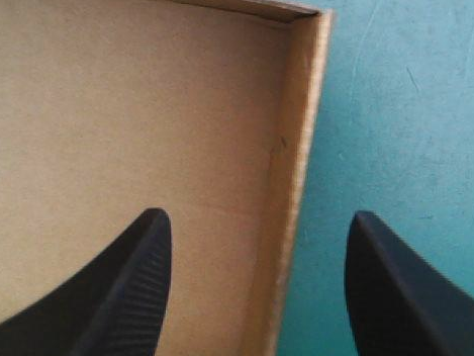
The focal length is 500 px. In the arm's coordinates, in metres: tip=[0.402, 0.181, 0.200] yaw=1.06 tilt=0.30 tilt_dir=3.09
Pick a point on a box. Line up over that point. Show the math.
Box: pixel (104, 92)
Where the gripper would land: (280, 178)
Error right in the image ≈ -0.086 m
Error up in the image ≈ 0.029 m
Image right, in the arm's axes = (cos(yaw), sin(yaw)) = (cos(1.06), sin(1.06)) = (0.489, 0.872)
Image up, in the arm's axes = (-sin(yaw), cos(yaw)) = (-0.872, 0.489)
Move = error right * image right + error up * image up = -0.086 * (0.489, 0.872) + 0.029 * (-0.872, 0.489) = (-0.067, -0.061) m
Goal = tip + move = (0.402, 0.181) + (-0.067, -0.061) = (0.335, 0.120) m
Distance to move = sqrt((-0.067)^2 + (-0.061)^2) = 0.091 m
Lined up already (within 0.02 m)? 0.091 >= 0.02, so no
